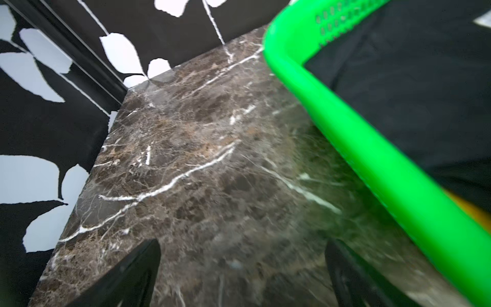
Camera view: the basket at [294, 32] left or right of the gripper?
right

How far in the gripper's pointing direction does the basket at [294, 32] lie beyond the fingertips? [inches]
4.9

Find the gripper-frame vertical offset from the pointing axis to the basket at [294, 32]. [inches] Use signs: + is up.
4.2

